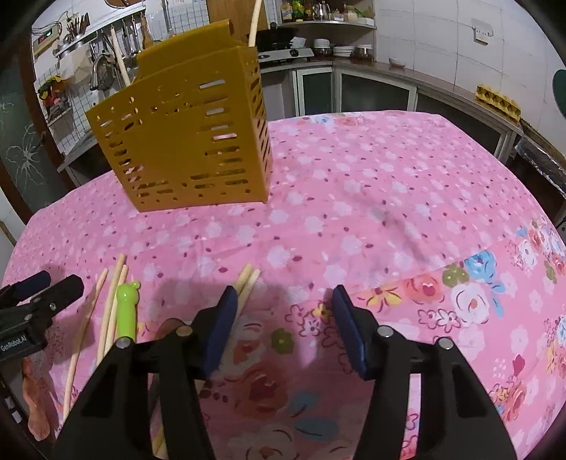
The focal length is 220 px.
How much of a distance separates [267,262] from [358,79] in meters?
1.263

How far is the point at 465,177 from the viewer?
7.51 inches

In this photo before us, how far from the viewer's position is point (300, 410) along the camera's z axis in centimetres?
8.4

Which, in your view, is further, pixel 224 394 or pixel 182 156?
pixel 182 156

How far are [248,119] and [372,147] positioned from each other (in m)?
0.168

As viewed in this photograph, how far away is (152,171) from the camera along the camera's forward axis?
165 millimetres

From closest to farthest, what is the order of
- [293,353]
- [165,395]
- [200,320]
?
[165,395], [200,320], [293,353]

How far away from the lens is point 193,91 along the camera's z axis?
11.5cm

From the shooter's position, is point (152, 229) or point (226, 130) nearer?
point (226, 130)

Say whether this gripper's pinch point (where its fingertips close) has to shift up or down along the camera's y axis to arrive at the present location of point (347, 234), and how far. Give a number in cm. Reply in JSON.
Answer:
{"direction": "up", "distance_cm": 3.5}

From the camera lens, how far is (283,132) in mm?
276

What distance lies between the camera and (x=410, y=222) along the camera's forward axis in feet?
0.511

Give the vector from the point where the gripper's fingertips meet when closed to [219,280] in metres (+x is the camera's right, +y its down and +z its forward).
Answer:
(-0.044, -0.004, 0.011)

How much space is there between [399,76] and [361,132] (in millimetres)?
894

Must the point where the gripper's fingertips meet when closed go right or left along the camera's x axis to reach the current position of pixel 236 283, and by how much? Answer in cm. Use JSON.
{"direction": "left", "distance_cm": 3.2}

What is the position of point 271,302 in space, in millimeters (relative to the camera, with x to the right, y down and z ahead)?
(-7, 42, 127)

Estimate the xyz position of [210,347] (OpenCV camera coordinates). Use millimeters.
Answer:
(-28, 44, 72)

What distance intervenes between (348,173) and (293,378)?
180mm

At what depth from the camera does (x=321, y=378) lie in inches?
3.73

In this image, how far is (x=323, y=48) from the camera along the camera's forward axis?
4.058 ft

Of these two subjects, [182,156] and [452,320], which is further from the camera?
[182,156]

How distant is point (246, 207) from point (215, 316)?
0.378ft

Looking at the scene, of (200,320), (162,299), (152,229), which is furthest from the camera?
(152,229)

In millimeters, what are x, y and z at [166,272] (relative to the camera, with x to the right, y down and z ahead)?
(-89, 30, 147)

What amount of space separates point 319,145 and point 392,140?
0.106 m

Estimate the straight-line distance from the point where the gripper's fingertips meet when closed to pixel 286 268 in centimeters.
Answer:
1.8

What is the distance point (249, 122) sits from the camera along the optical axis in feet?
0.448
